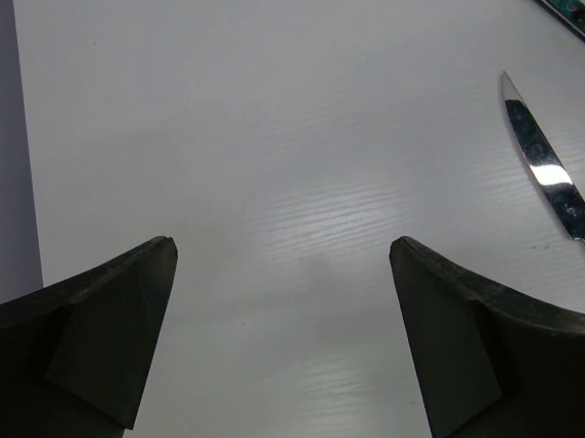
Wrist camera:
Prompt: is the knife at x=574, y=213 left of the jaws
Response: no

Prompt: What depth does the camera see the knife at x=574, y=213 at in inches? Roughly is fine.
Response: approx. 9 in

